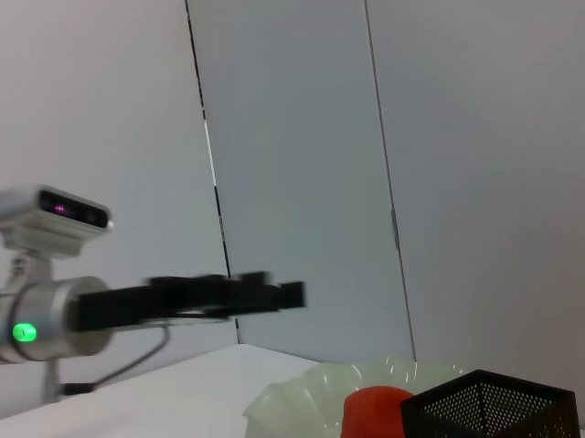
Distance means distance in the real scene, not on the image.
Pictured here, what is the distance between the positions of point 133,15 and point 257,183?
1.129ft

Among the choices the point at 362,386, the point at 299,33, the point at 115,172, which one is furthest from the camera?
the point at 115,172

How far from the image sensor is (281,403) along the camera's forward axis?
21.40 inches

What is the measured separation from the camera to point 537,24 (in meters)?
0.48

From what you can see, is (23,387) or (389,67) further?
(23,387)

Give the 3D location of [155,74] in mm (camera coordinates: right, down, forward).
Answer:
(-237, -243, 922)

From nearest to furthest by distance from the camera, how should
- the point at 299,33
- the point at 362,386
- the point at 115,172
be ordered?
the point at 362,386 < the point at 299,33 < the point at 115,172

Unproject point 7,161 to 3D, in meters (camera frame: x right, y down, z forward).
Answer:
(-0.415, -0.085, 0.797)

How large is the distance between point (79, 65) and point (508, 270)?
0.69 meters

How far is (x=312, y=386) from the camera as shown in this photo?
575 mm

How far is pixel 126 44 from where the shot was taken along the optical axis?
0.90 meters

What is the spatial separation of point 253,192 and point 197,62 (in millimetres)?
263

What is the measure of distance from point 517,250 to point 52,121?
672 millimetres

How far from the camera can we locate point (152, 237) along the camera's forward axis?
90.7 cm

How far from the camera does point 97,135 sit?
0.86 meters

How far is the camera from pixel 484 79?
529mm

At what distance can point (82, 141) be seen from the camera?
0.85 meters

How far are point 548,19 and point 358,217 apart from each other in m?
0.31

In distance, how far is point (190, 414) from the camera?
67.4cm

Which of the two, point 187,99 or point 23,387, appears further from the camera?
point 187,99

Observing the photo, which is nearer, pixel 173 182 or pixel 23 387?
pixel 23 387

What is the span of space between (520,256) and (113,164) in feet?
2.05

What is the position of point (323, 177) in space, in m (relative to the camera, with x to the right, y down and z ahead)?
(0.032, -0.058, 0.739)
